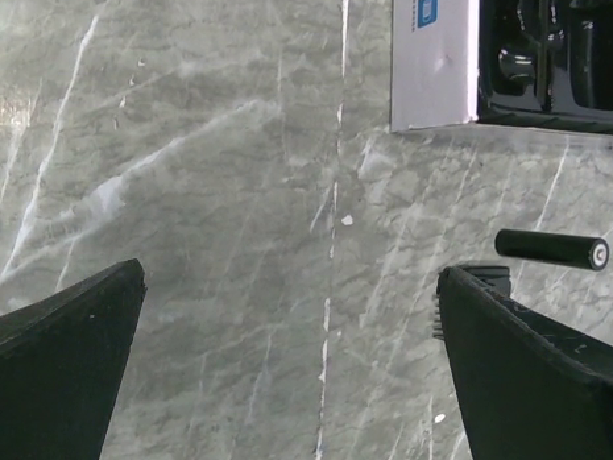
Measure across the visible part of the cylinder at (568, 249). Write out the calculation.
Actual size ≈ 6.8 cm
Edges: (495, 237), (608, 256)
Size in the image = √((608 - 495)² + (256 - 237)²) = 115 px
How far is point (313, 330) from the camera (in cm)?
27.2
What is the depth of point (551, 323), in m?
0.101
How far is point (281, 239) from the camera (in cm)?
26.0
